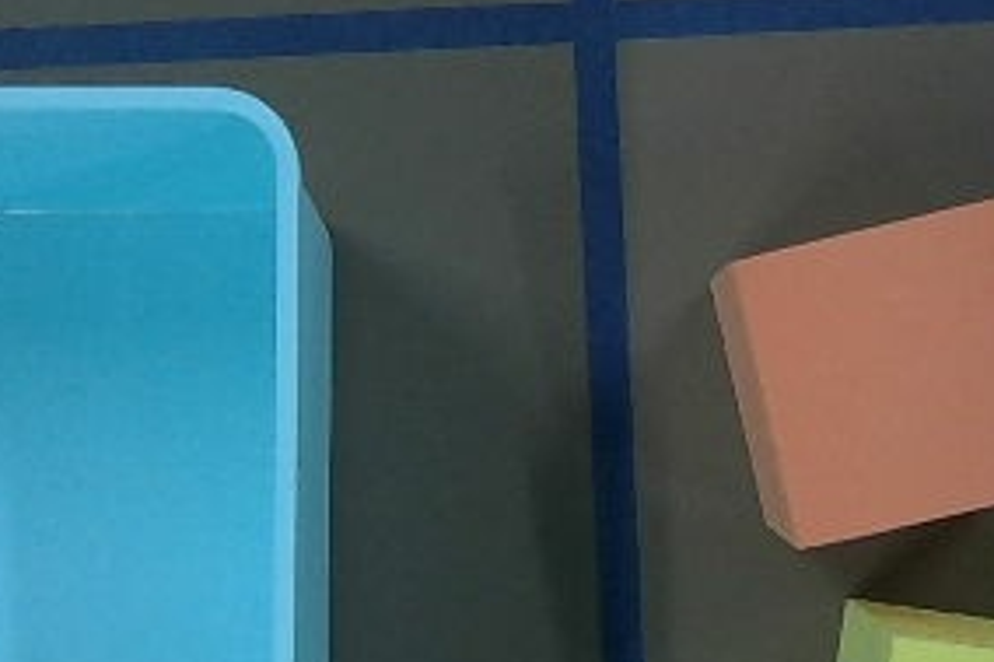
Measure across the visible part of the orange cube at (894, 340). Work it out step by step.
True size ≈ 6.0 cm
Opposite edges: (868, 228), (935, 515)
Size in pixels = √((935 − 868)² + (515 − 228)²) = 295 px
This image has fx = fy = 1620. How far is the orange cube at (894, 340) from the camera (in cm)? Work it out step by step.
Distance = focal length × true size / size in pixels = 1620 × 6.0 / 295 = 32.9 cm
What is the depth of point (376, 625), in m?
0.392
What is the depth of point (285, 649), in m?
0.292
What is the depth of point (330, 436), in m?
0.389
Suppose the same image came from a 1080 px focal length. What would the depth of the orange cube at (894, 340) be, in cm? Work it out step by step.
Distance = focal length × true size / size in pixels = 1080 × 6.0 / 295 = 22.0 cm
